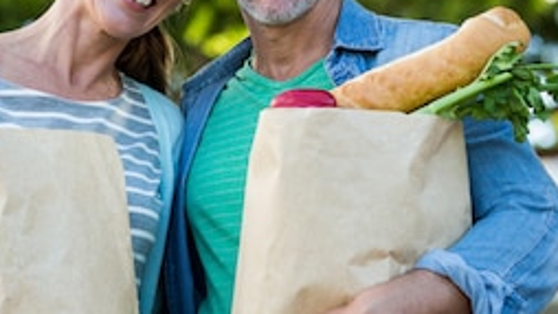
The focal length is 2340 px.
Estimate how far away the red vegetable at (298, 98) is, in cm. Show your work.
Endpoints: (270, 103), (337, 103)
True size ≈ 10.2 cm
Size in pixels = 337 − 270 = 67 px
Distance from the camera = focal length × true size ÷ size in pixels = 2340 × 10.2 ÷ 67 = 356.2 cm
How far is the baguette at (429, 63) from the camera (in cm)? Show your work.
Endpoints: (338, 107), (518, 15)
True size ≈ 30.6 cm
Size in pixels = √((518 − 338)² + (107 − 15)²) = 202 px
Distance from the camera = focal length × true size ÷ size in pixels = 2340 × 30.6 ÷ 202 = 354.5 cm
